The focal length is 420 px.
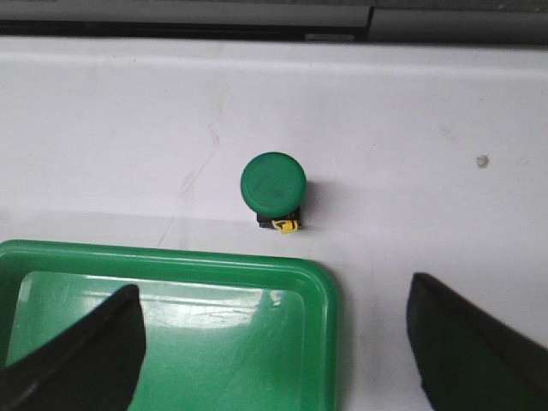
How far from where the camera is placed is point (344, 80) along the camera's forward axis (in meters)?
0.332

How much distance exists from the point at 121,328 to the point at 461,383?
7.4 centimetres

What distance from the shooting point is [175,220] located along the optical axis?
0.316m

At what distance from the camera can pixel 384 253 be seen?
0.301 metres

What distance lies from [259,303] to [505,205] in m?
0.188

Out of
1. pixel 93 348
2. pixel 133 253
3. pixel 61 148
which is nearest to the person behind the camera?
pixel 93 348

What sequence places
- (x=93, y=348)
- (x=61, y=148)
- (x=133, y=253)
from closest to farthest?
(x=93, y=348) → (x=133, y=253) → (x=61, y=148)

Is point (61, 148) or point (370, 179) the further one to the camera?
point (61, 148)

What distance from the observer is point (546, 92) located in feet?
1.038

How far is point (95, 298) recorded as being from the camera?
310mm

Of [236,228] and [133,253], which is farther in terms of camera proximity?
[236,228]

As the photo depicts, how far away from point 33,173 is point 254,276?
0.645 ft

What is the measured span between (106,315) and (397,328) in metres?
0.240

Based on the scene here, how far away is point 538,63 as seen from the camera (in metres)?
0.321

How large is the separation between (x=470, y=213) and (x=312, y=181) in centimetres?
11.4

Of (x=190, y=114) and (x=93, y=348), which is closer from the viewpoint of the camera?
(x=93, y=348)

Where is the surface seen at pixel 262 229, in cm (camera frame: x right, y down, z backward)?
(-0.6, 2.5, -31.0)

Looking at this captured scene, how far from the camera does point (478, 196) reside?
30.5 cm

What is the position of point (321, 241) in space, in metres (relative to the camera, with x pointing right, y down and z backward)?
(0.036, 0.033, -0.305)

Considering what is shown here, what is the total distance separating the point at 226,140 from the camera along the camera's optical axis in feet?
1.078

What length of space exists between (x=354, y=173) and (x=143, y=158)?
0.163m

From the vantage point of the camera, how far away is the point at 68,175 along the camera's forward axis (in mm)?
333

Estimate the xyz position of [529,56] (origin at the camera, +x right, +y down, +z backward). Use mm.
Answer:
(196, -105, -323)
